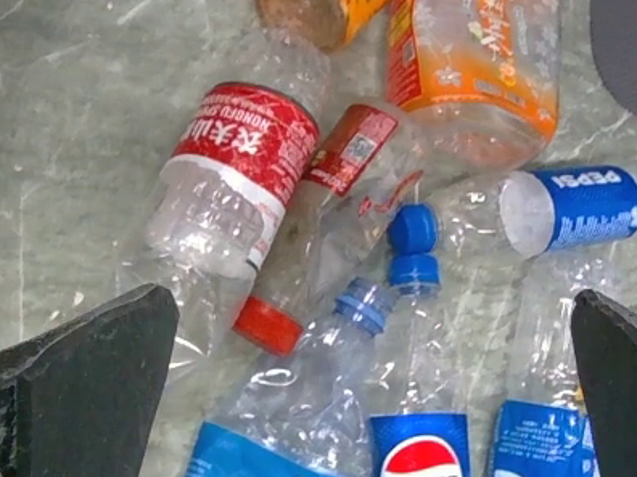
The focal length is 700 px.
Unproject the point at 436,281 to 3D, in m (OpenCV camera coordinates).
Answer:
(0.072, 0.026, 0.416)

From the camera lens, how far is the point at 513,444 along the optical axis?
1.327ft

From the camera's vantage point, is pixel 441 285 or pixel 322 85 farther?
pixel 441 285

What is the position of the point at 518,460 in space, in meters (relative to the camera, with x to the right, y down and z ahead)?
(0.118, 0.130, 0.399)

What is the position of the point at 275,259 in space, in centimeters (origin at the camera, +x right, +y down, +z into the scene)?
(-2.1, 1.1, 36.7)

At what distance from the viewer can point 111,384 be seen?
123mm

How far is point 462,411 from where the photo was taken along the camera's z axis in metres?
0.397

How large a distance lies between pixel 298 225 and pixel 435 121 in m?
0.109

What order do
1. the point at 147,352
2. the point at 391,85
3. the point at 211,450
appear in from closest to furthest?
1. the point at 147,352
2. the point at 211,450
3. the point at 391,85

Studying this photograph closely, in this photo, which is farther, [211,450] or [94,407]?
[211,450]

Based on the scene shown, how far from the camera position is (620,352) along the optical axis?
113 millimetres

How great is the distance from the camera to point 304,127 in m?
0.360

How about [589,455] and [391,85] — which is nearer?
[589,455]

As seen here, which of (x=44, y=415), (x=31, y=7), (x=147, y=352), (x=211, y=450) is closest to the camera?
(x=44, y=415)

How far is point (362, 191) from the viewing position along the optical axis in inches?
14.82

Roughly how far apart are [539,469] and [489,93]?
0.717ft

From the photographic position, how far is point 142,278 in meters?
0.329

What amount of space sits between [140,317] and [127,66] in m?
0.289

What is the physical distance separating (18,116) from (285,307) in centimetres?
16.6

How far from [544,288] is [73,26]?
1.098 feet

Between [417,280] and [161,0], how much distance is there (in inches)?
8.65

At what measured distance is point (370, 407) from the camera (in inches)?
15.93

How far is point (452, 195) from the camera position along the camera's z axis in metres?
0.444
